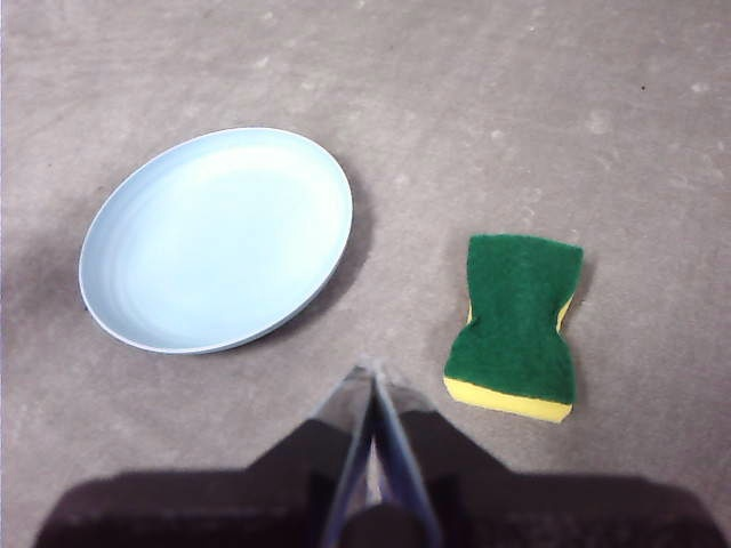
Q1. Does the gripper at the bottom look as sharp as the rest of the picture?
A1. No, the gripper looks blurry compared with the objects on the surface.

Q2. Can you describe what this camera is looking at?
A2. A pale blue plate and a green and yellow sponge lie on a grayish-brown surface. The sponge is to the right of the plate, and the tips of a gripper reach in from the bottom edge.

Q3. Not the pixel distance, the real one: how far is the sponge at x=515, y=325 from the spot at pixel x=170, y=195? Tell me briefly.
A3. About 289 millimetres apart.

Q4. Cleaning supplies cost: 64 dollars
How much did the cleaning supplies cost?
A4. The cleaning supplies cost 64 dollars.

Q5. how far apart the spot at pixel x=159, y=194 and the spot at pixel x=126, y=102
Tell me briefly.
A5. I get 163 millimetres.

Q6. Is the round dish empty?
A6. Yes, there is nothing on it.

